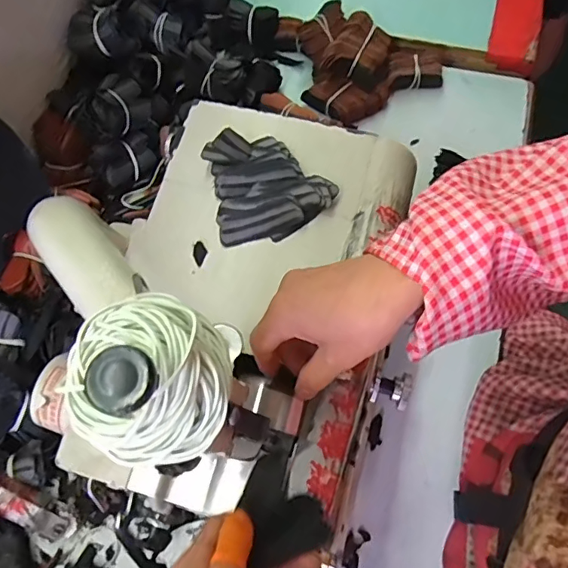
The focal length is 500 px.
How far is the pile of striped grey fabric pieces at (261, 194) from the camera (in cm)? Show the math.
Edge pixels: (213, 188), (338, 188)
Physical size ≈ 10.7 cm
Apparent size = 338 − 213 = 125 px
Depth = focal length × physical size / apparent size = 500 × 10.7 / 125 = 42.8 cm
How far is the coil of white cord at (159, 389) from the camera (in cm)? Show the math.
Edge pixels: (147, 292), (147, 465)
Physical size ≈ 7.1 cm
Apparent size = 465 − 292 = 173 px
Depth = focal length × physical size / apparent size = 500 × 7.1 / 173 = 20.5 cm
